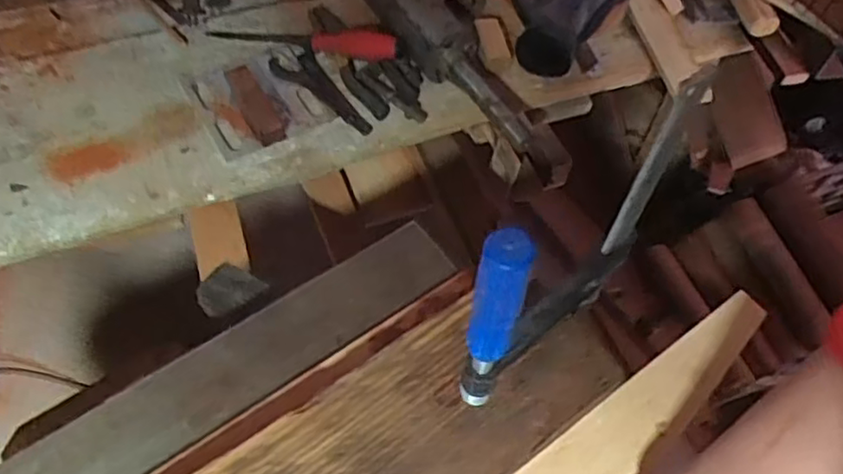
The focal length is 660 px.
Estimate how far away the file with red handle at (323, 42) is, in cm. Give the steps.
Opposite edges: (209, 31), (397, 58)
True size ≈ 23.2 cm
Size in the image = √((397 - 209)² + (58 - 31)²) = 190 px
Distance = focal length × true size / size in the image = 660 × 23.2 / 190 = 80.6 cm
